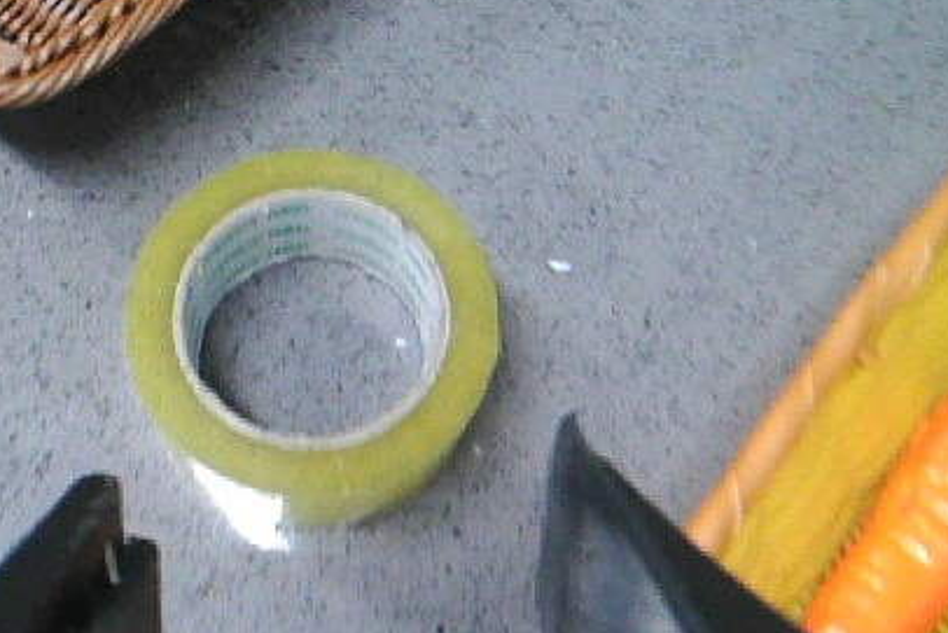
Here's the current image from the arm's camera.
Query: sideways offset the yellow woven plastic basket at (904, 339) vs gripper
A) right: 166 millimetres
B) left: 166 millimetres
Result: A
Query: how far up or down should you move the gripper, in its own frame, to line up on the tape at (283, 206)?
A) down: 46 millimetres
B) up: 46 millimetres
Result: A
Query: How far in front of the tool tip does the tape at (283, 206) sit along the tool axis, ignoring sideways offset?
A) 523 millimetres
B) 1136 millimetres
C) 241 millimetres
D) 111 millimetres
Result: C
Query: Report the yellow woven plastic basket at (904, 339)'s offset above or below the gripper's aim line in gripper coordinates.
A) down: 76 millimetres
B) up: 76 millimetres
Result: A
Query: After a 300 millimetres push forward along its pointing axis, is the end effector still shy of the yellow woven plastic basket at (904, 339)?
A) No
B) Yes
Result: A
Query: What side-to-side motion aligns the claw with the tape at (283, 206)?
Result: Left: 16 millimetres.
